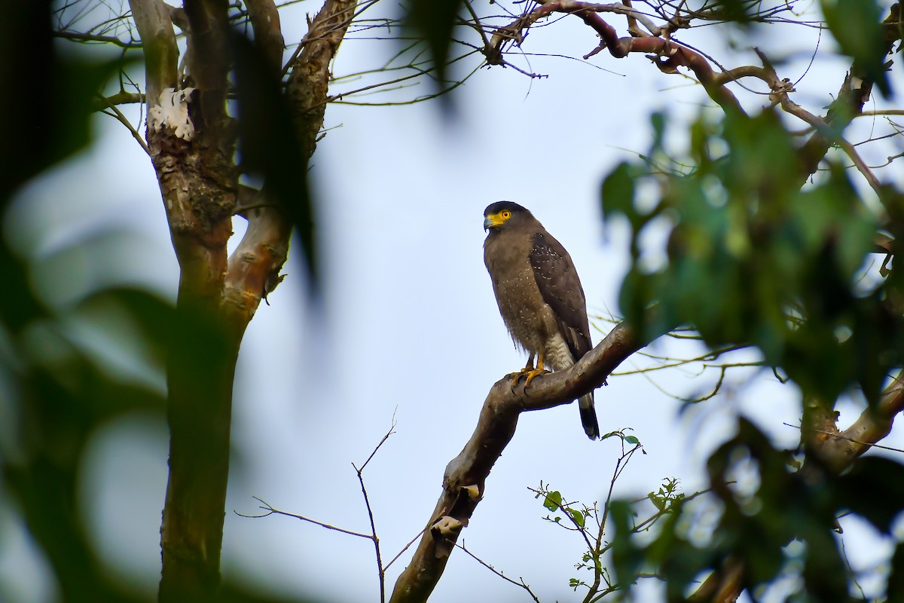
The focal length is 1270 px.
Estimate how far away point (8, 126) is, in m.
1.165
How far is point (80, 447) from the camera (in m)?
1.158
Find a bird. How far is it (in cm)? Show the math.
Location: (538, 297)
Edge pixels: (500, 200), (592, 438)
Apparent size = sqrt((592 - 500)^2 + (438 - 200)^2) = 255 px
Real size ≈ 59.0 cm
Depth = focal length * real size / apparent size = 1270 * 59.0 / 255 = 293.8 cm
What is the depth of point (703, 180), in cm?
143.3
